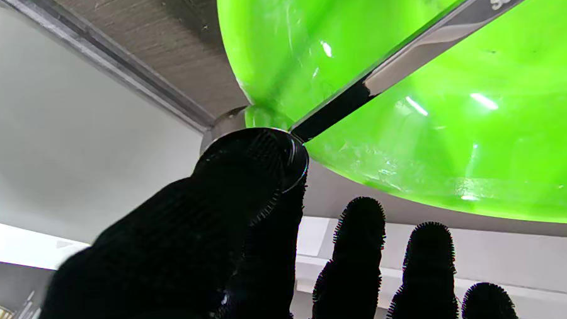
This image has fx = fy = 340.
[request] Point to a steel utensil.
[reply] [477, 2]
